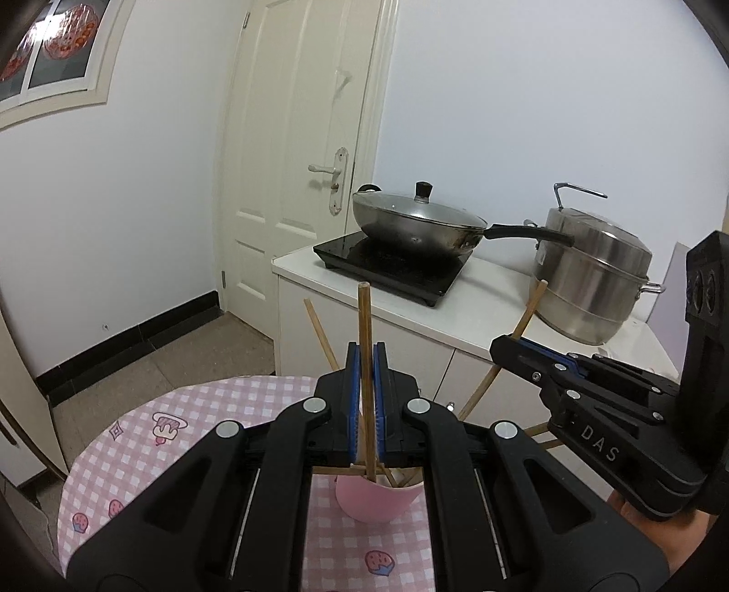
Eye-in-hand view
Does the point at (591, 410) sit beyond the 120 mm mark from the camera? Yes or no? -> no
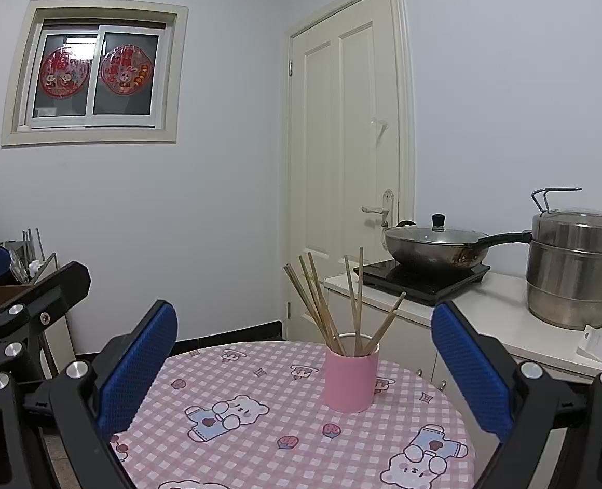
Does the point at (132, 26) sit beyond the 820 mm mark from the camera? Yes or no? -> yes
